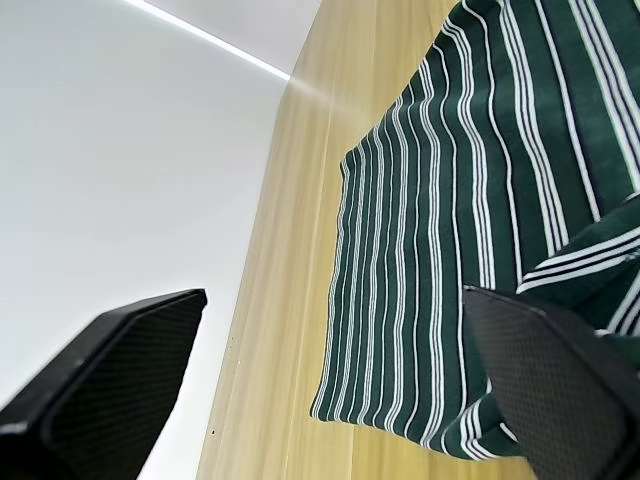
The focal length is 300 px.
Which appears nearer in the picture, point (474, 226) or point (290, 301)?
point (474, 226)

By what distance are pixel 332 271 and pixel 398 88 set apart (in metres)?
0.191

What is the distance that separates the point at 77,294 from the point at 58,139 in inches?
12.59

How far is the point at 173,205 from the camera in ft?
2.261

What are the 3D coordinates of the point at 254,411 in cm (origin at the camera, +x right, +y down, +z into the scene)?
(-9.4, 20.1, 40.1)

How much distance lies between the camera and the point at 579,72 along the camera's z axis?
0.140 metres

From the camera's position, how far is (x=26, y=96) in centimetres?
59.5

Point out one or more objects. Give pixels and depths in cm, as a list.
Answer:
- shirt (479, 201): 17.3 cm

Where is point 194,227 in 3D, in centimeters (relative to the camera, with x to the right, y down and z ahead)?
(-30.4, -7.5, 70.1)

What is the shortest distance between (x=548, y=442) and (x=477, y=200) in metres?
0.141

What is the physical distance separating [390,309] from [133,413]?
17.8cm

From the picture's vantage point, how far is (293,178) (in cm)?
54.6

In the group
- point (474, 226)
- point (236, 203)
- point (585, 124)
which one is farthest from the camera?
point (236, 203)

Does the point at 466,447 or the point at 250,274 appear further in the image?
the point at 250,274

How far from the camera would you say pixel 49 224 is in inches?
22.51

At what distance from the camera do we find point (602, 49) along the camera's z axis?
5.22 inches

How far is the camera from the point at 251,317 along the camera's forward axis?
0.543m

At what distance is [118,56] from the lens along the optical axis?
0.703 metres
